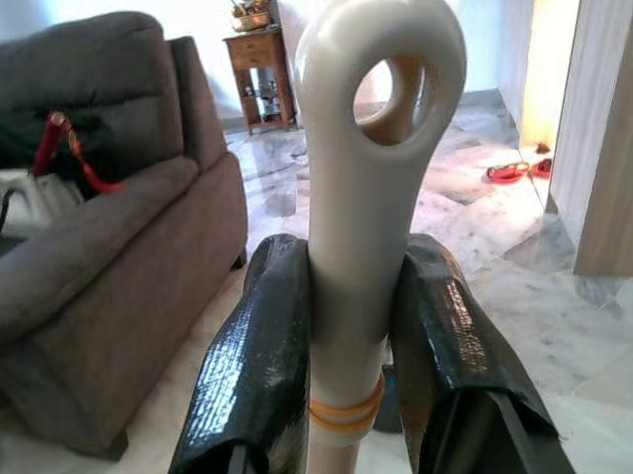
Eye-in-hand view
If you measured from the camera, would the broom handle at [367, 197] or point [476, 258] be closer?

The broom handle at [367, 197].

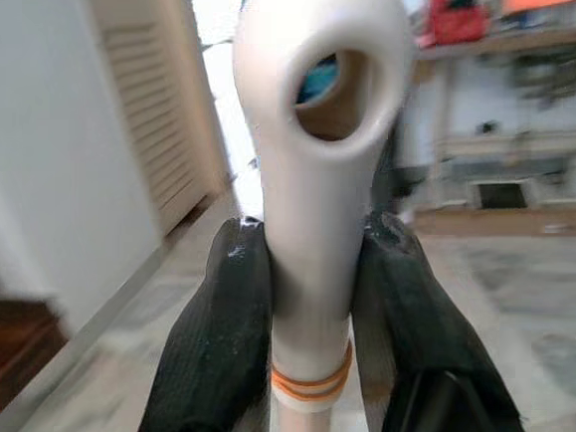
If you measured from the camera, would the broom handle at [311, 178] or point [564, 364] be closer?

The broom handle at [311, 178].

